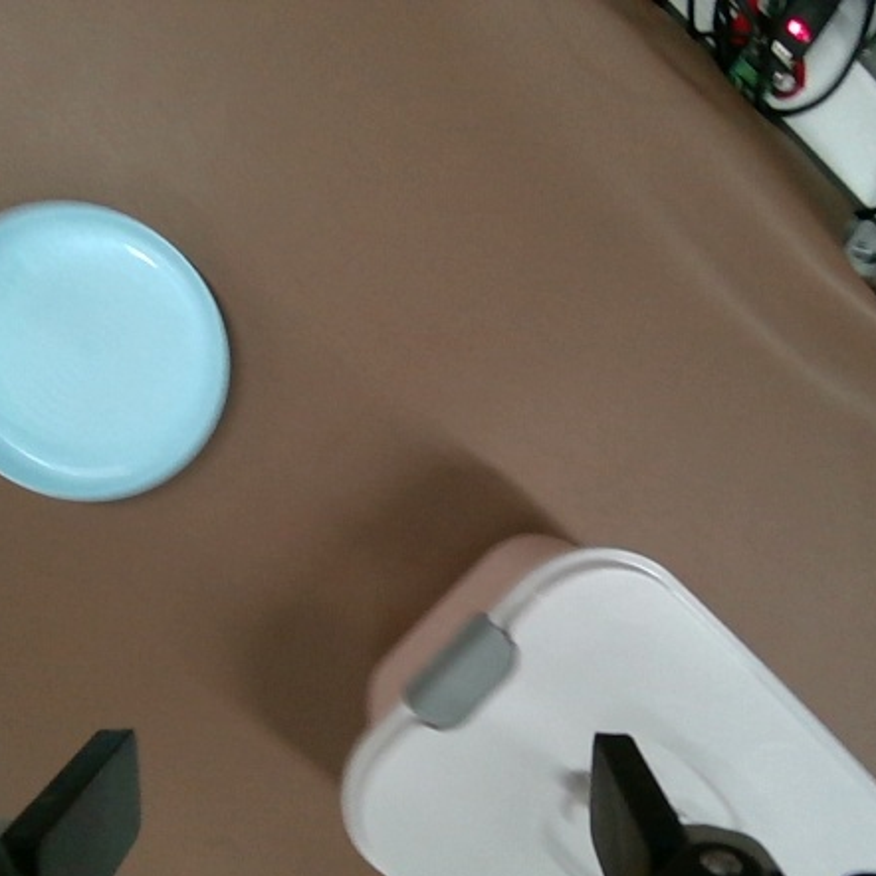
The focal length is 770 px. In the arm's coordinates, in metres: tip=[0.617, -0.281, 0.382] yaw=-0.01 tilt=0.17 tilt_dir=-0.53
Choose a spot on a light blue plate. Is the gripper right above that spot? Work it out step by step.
Light blue plate: at (78, 351)
Where the gripper would land: (317, 481)
Offset right in the picture ≈ -0.152 m
Offset up in the picture ≈ 0.093 m
Picture right, in the arm's axes = (cos(yaw), sin(yaw)) = (cos(-0.01), sin(-0.01)) = (1.000, -0.010)
Picture up, in the arm's axes = (-sin(yaw), cos(yaw)) = (0.010, 1.000)
Move = offset right × picture right + offset up × picture up = -0.152 × (1.000, -0.010) + 0.093 × (0.010, 1.000) = (-0.151, 0.095) m
Goal = tip + move = (0.617, -0.281) + (-0.151, 0.095) = (0.466, -0.186) m
Distance to move = √((-0.151)² + 0.095²) = 0.178 m
Lined up (within 0.02 m)? 0.178 ≥ 0.02, so no
